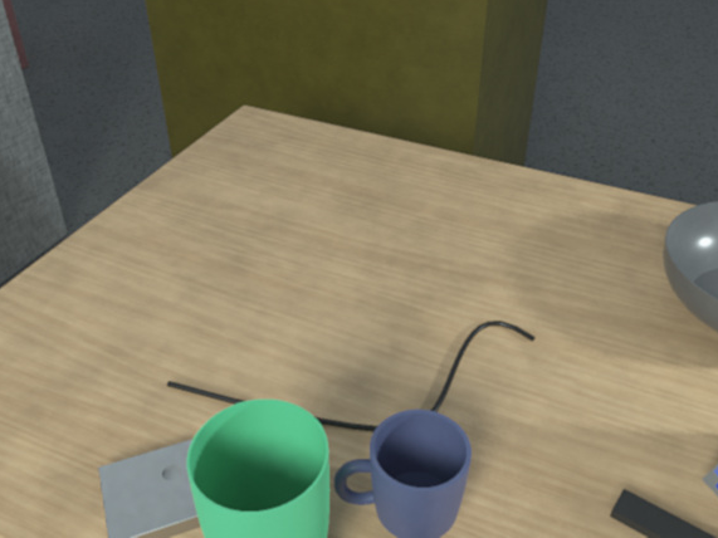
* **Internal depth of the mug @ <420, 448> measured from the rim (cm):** 6.8
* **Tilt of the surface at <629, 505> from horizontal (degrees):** 0
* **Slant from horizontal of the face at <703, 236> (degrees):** 56
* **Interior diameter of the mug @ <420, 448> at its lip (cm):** 6.9
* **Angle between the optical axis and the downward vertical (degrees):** 52
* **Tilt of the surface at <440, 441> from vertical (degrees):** 3
